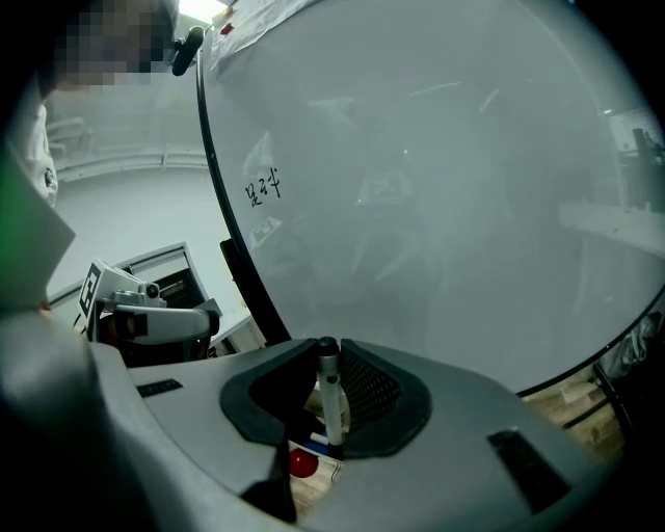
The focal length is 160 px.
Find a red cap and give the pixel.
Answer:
(302,461)

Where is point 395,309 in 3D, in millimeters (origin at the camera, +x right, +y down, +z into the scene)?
(55, 39, 128)

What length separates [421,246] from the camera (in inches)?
4.11

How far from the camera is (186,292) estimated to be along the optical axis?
1563 mm

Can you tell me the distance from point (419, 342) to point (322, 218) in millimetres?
144

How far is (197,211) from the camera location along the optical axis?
1703 mm

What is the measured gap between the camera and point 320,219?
0.423 feet

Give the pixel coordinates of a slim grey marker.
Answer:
(328, 400)

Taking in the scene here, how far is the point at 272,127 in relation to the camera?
115 millimetres

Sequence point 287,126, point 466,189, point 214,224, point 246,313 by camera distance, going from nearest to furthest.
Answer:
point 466,189 < point 287,126 < point 246,313 < point 214,224

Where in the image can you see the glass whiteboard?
(446, 197)

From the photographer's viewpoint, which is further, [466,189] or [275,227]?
[275,227]

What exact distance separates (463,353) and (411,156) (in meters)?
0.177

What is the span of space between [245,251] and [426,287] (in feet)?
0.643

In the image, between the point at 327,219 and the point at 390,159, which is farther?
the point at 327,219

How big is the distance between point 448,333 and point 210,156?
34.3 centimetres

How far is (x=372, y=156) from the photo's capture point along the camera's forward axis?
3.81 inches

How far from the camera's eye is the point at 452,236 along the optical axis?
3.67 inches

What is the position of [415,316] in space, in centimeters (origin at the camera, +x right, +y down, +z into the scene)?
(7.2, 4.5, 12.3)

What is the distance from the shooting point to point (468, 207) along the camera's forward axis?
0.272 ft
